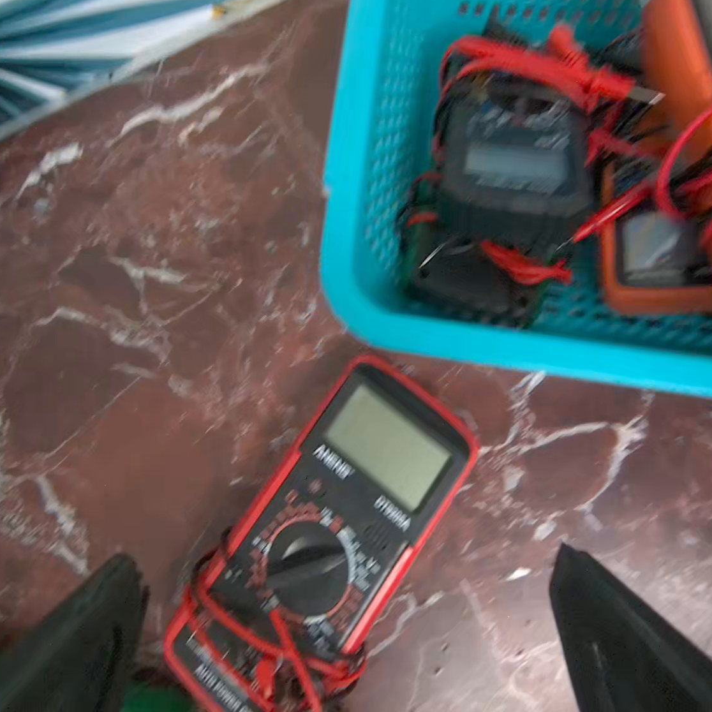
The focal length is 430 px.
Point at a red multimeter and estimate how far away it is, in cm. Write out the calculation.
Pixel: (333, 529)
Endpoints: (253, 503), (385, 605)
Size in the image = √((385 − 253)² + (605 − 503)²) = 167 px
Physical size ≈ 8.5 cm
Depth = focal length × physical size ÷ size in the image = 430 × 8.5 ÷ 167 = 21.9 cm
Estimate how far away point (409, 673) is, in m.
0.244
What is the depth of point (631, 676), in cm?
7.0
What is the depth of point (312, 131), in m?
0.309
